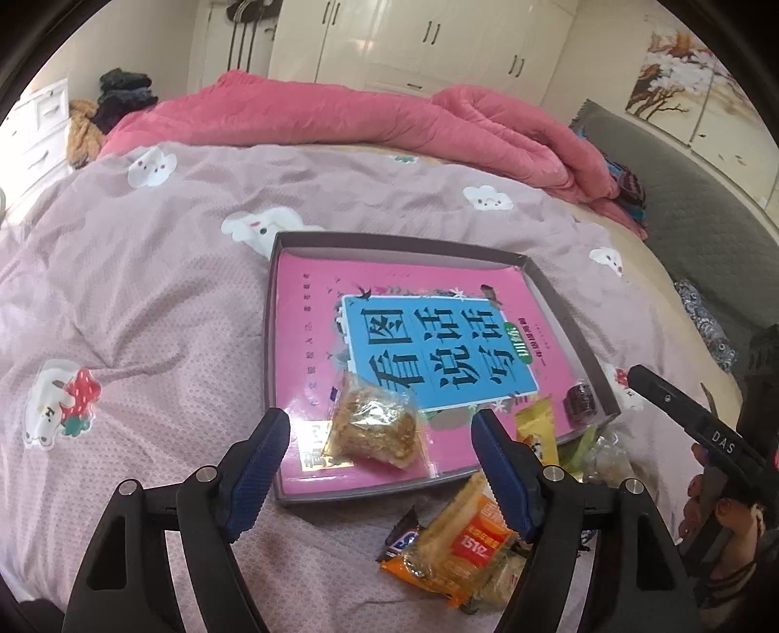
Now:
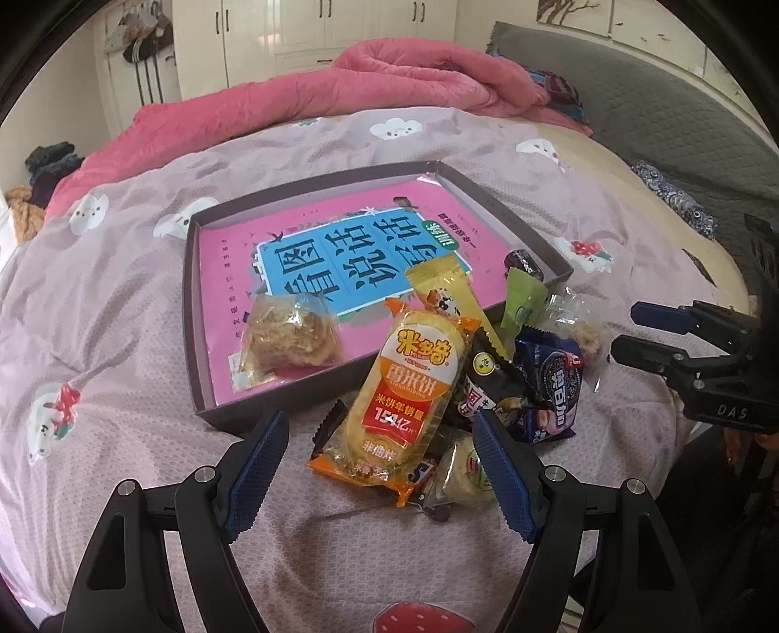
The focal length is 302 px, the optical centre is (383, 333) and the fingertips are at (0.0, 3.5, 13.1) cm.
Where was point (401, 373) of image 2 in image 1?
[492, 510]
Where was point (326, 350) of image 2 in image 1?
[413, 455]
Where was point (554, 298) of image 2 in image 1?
[600, 439]
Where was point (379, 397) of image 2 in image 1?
[470, 527]
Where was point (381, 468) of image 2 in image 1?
[454, 582]
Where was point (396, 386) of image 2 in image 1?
[486, 520]
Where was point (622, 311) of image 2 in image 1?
[643, 452]
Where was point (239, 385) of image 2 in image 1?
[310, 463]
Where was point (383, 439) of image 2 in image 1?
[463, 561]
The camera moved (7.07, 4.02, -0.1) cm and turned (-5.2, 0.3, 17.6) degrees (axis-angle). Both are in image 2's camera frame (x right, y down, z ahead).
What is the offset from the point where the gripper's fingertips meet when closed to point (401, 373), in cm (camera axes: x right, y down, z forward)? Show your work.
Same point in image 1: (492, 510)
Lens distortion: too large to triangulate
Depth ≈ 13.6 cm
Right of the camera = (x − centre x) × depth ÷ focal length = (401 − 383) × 13.6 ÷ 302 = 0.8 cm
Down from the camera = (y − centre y) × depth ÷ focal length = (373 − 333) × 13.6 ÷ 302 = 1.8 cm
Offset = (right, down, depth) − fingertips = (0.8, 1.8, 13.6) − (0.0, 3.5, 13.1) = (0.8, -1.7, 0.5) cm
Is that point where the fingertips would close? maybe
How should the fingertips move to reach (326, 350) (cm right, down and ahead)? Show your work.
Same point in image 1: (413, 455)
Lens distortion: small
Without the rotation = (413, 455) rotated by (5.2, -0.3, -17.6) degrees = (441, 411)
Shift in x = 441 − 326 = 115 px
Pixels from centre = 441 − 383 = 58 px
Depth = (focal length × move right − pixels from centre × move ahead) ÷ shift = (302 × 7.07 − 58 × (-0.1)) ÷ 115 = (2135.14 − (-5.8)) ÷ 115 = 2140.94 ÷ 115 = 18.6 cm
Right of the camera = (x − centre x) × depth ÷ focal length = (326 − 383) × 18.6 ÷ 302 = -3.5 cm
Down from the camera = (y − centre y) × depth ÷ focal length = (350 − 333) × 18.6 ÷ 302 = 1.0 cm
Offset = (right, down, depth) − fingertips = (-3.5, 1.0, 18.6) − (0.0, 3.5, 13.1) = (-3.5, -2.5, 5.5) cm
Is that point where the fingertips would close? no
